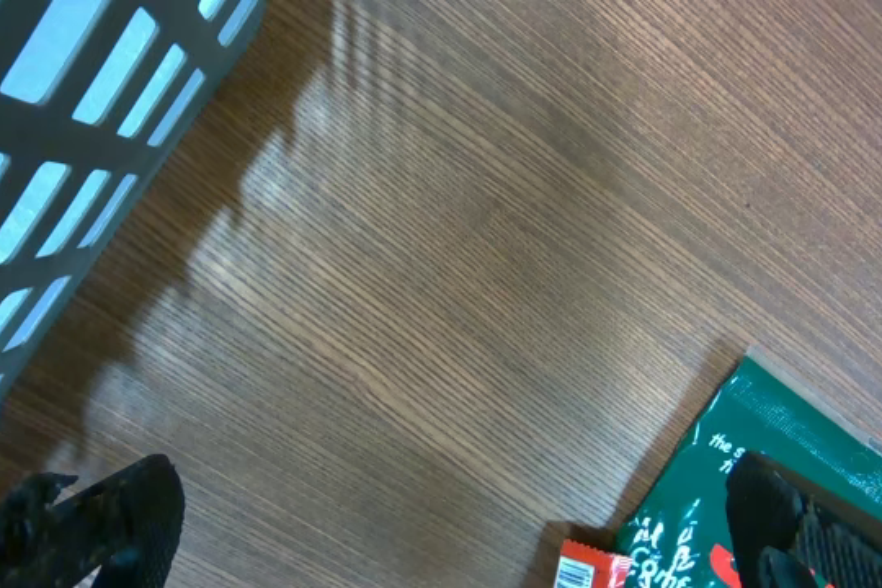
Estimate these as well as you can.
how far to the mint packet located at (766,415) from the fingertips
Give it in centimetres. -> 21.6 cm.
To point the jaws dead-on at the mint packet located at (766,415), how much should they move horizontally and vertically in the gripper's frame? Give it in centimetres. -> Right 14.8 cm and down 9.0 cm.
